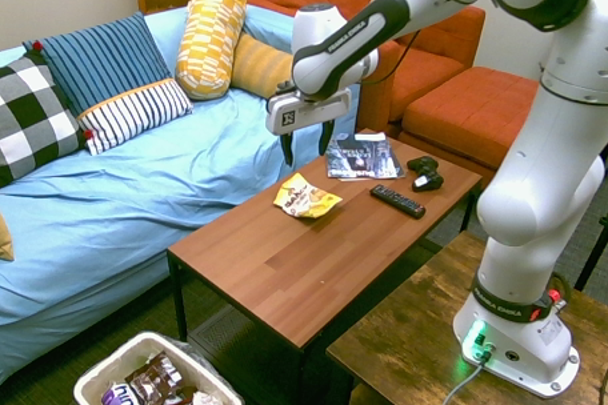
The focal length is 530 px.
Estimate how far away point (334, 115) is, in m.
1.150
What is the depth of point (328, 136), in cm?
118.8
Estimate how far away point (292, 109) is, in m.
1.083
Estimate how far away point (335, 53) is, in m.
0.865
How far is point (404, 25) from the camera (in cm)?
79.5
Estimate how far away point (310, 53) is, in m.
0.895
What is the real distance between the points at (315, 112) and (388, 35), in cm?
33.1
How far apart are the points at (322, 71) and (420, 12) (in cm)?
18.5
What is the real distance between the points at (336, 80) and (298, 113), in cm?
20.4
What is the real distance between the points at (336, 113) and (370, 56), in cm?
21.1
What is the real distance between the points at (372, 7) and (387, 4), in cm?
2.4
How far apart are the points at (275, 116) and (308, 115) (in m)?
0.084
